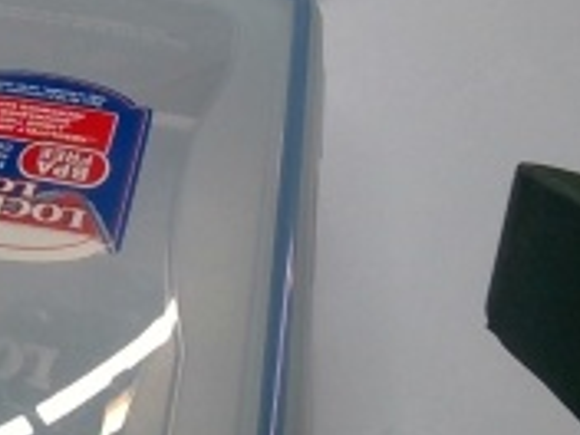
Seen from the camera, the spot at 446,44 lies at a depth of 0.327 metres.
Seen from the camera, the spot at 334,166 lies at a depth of 0.263 metres.
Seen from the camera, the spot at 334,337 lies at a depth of 0.215 metres.
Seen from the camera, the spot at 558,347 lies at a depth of 0.095 metres.
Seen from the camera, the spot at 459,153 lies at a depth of 0.282 metres.
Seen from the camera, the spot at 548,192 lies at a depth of 0.095 metres.
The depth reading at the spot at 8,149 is 0.145 metres.
